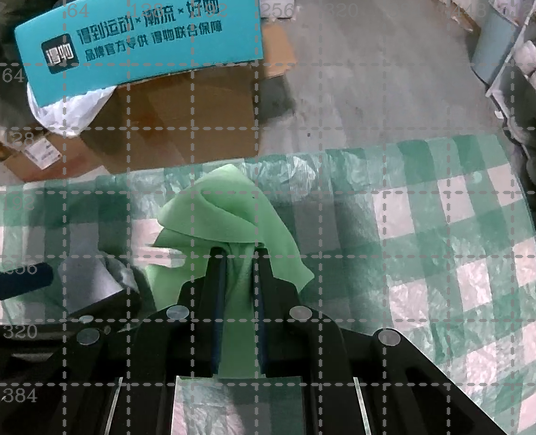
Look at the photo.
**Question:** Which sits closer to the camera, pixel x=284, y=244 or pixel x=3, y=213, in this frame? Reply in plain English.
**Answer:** Pixel x=284, y=244 is nearer.

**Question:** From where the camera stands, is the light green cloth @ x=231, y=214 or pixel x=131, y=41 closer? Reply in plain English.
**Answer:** The light green cloth @ x=231, y=214, by the look of it.

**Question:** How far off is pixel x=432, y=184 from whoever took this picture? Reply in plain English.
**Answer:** It's about 200 millimetres away.

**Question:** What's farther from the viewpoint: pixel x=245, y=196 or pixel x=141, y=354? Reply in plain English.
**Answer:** Pixel x=245, y=196 is further away.

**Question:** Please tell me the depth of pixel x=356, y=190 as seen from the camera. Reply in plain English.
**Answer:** That's 201 millimetres.

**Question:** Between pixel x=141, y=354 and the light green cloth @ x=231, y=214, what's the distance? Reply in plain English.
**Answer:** Estimated: 69 millimetres.

